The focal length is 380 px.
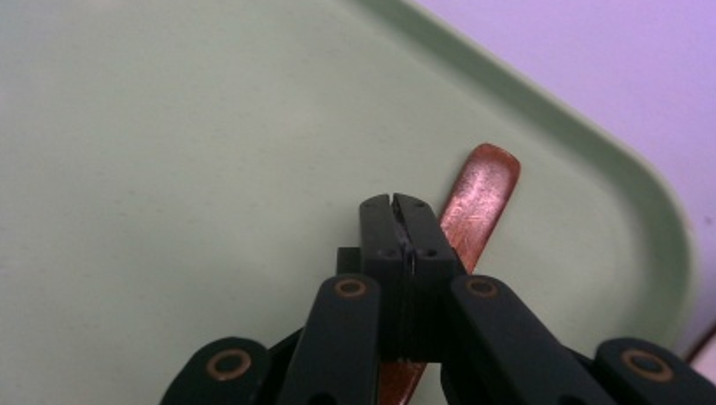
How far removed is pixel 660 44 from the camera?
14.0 centimetres

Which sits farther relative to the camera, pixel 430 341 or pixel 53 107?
pixel 53 107

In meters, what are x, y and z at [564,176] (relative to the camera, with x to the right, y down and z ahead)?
(0.066, -0.008, 0.121)

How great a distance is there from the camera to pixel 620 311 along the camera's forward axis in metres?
0.109

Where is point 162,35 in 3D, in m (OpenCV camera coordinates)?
(-0.068, -0.058, 0.132)

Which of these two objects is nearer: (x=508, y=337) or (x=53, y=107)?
(x=508, y=337)

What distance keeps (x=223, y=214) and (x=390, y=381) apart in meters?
0.067

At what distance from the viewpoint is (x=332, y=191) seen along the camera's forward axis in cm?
11.8

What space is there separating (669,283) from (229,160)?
134mm

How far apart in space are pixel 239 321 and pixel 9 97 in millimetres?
107

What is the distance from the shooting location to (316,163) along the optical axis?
0.121 m

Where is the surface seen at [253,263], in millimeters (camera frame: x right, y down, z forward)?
(-31, 18, 112)

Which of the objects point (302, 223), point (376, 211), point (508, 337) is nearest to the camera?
point (508, 337)

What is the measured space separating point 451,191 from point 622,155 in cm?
5.2

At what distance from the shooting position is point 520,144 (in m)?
0.124

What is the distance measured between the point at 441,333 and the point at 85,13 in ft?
0.516

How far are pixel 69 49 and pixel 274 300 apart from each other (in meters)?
0.112

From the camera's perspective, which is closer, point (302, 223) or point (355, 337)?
point (355, 337)

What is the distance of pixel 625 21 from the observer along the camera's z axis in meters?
0.142

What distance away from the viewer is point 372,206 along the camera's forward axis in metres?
0.092

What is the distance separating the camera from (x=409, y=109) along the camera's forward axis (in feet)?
0.415

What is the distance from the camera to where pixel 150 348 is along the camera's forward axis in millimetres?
105

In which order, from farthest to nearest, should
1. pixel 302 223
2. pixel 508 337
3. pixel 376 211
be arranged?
pixel 302 223
pixel 376 211
pixel 508 337
